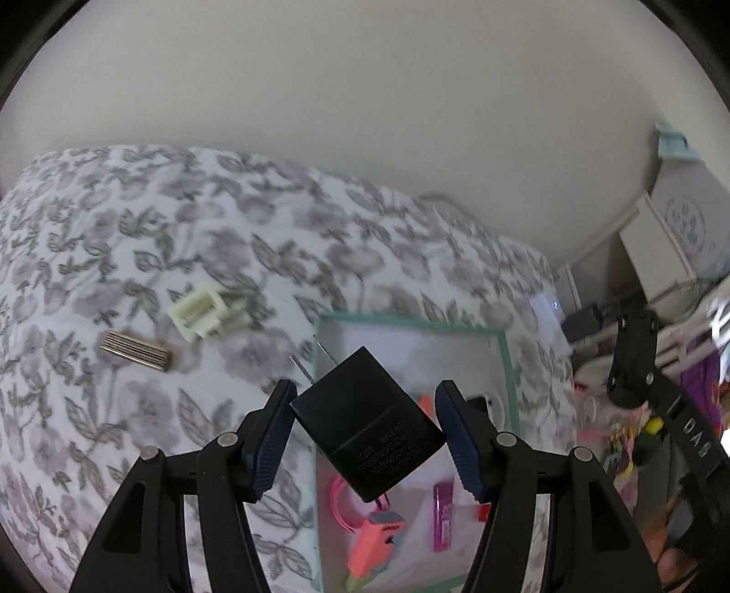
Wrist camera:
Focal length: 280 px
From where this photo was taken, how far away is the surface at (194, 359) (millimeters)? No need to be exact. 231 mm.
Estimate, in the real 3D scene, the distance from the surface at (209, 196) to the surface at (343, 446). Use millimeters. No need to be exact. 361 mm.
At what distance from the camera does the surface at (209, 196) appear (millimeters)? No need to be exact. 311 mm.
